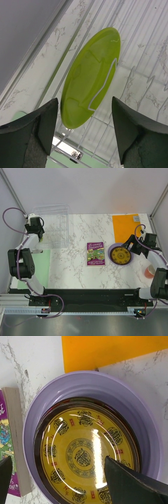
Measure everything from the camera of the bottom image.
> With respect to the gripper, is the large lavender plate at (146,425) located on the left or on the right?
Right
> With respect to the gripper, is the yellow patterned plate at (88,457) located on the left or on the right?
Right
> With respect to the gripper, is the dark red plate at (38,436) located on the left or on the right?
Left
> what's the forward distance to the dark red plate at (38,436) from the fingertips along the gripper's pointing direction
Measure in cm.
8.7 centimetres
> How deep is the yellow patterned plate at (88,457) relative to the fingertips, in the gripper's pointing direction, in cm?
4.3 centimetres
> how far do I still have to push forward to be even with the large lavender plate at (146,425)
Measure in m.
0.045 metres
